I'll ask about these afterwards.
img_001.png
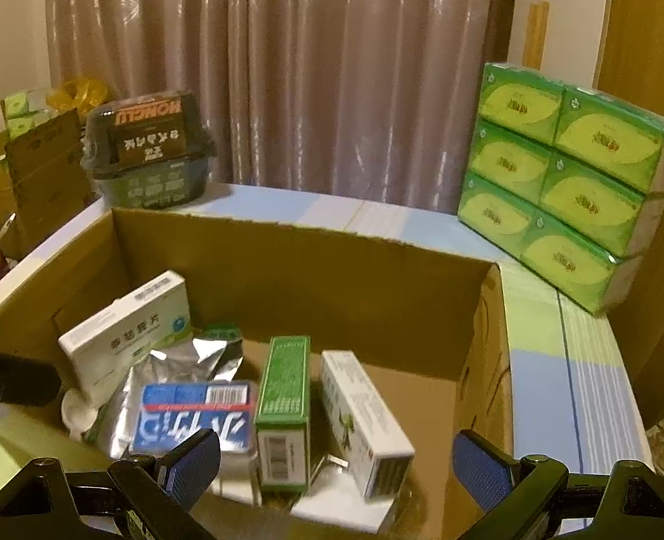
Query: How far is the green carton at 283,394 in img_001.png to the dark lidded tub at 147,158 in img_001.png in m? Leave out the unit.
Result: 0.463
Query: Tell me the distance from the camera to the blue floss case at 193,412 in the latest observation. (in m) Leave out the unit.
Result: 0.251
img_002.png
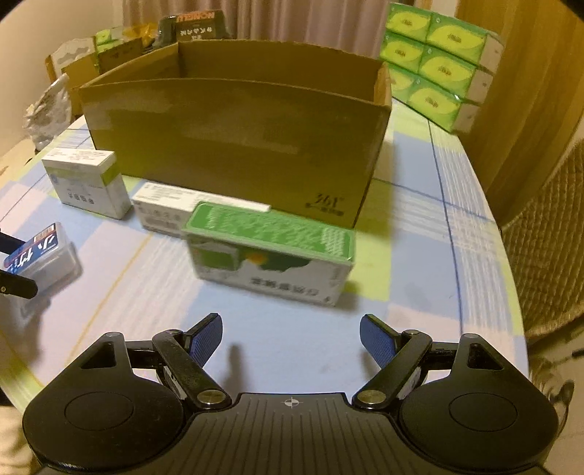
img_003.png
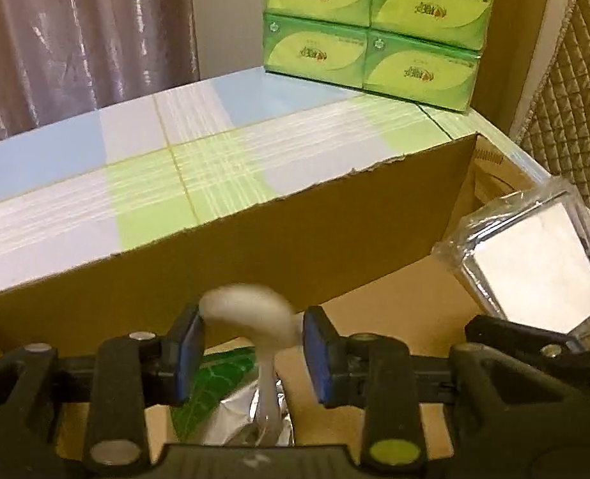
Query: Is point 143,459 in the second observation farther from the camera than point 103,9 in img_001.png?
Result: no
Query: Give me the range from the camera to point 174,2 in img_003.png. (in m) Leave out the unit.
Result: 1.257
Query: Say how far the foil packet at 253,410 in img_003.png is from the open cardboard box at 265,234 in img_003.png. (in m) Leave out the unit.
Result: 0.101
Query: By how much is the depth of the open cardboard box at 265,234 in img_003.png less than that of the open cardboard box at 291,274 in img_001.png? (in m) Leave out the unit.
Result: 0.077
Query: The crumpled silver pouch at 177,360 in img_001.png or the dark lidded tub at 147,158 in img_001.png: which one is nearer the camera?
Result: crumpled silver pouch
